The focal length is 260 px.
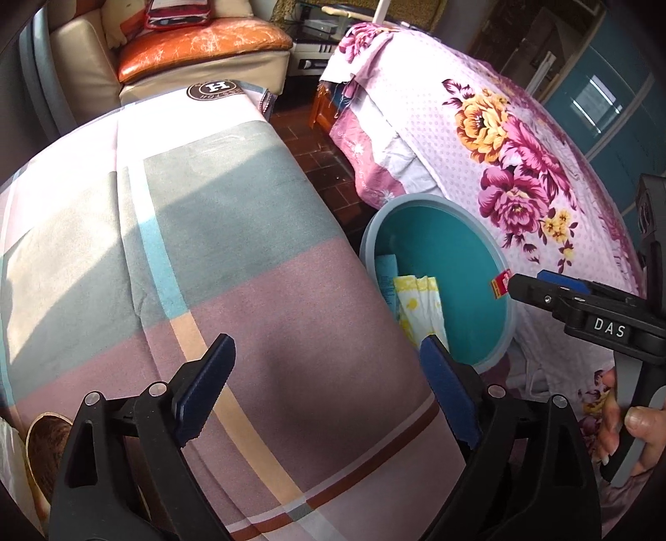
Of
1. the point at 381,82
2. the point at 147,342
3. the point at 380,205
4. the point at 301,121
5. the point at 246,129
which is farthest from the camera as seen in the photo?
the point at 301,121

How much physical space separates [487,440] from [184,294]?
16.6 centimetres

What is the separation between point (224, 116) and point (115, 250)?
0.175 metres

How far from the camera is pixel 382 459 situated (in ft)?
0.416

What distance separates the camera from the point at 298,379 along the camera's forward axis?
140 millimetres

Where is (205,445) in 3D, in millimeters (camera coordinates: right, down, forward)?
(-69, 100, 109)

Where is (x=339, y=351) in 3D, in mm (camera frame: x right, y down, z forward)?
(8, 50, 153)

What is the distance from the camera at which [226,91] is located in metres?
0.241

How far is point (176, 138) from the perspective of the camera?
194 millimetres

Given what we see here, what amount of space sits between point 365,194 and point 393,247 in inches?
10.76

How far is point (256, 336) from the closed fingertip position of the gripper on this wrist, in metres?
0.043

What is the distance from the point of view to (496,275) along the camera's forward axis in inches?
12.42

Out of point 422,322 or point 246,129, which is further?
point 422,322

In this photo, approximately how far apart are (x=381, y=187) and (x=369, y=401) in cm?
52.8

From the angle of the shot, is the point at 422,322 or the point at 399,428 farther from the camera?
the point at 422,322

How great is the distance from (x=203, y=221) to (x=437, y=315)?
0.968 ft

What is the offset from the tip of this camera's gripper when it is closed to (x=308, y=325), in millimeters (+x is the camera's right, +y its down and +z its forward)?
(-11, -1, 25)

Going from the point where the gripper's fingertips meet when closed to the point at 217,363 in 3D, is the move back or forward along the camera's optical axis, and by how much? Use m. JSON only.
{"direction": "back", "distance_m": 0.039}

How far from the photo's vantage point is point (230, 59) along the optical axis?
60.4cm

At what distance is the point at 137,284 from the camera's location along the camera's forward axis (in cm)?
13.6

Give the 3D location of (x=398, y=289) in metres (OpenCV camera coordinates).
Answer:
(0.094, 0.024, 0.319)

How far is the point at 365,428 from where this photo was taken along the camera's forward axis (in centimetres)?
13.5

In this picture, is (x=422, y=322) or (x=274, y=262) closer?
(x=274, y=262)

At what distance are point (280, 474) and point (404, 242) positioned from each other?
0.356 meters

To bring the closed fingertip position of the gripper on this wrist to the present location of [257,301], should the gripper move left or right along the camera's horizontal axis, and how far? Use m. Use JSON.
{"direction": "left", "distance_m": 0.042}

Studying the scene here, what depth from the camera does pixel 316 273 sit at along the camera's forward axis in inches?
6.71

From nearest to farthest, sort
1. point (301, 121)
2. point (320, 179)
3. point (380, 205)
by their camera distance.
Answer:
point (380, 205), point (320, 179), point (301, 121)
